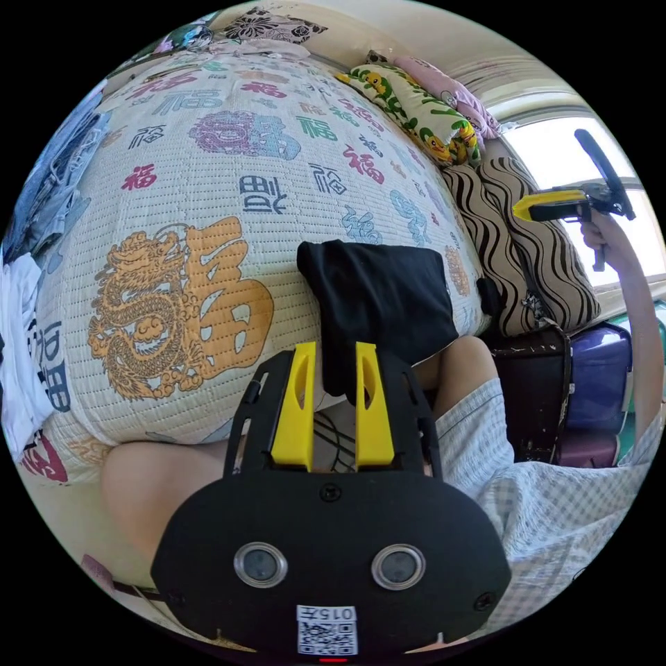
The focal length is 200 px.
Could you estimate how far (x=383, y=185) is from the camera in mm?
369

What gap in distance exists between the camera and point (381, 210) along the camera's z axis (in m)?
0.35

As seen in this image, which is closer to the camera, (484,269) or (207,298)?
(207,298)

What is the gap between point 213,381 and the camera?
0.17m

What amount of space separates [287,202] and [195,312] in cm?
19.1

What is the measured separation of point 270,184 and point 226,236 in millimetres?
113

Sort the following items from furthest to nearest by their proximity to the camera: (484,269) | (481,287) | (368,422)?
(484,269) → (481,287) → (368,422)

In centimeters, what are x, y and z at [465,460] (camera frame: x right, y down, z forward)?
(24.9, 22.8, 28.1)

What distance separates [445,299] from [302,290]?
26.5 centimetres

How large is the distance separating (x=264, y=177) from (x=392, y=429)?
0.33 m

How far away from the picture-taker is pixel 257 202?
205 millimetres

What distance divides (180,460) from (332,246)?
300 millimetres

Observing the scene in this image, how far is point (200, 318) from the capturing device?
16.6cm

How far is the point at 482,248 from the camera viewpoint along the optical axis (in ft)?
2.64

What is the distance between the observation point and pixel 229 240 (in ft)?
0.61

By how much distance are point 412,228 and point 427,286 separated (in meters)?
0.21

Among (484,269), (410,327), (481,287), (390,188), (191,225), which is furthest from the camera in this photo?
(484,269)

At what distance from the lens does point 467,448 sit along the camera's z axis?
300mm

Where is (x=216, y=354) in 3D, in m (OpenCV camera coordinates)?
(-0.116, 0.014, 0.172)

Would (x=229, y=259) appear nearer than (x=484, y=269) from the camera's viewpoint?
Yes

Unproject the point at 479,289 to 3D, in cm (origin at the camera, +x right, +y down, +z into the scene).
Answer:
(62.2, -21.8, 69.1)

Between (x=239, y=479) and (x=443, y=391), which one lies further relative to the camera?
(x=443, y=391)

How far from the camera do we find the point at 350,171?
0.31 metres
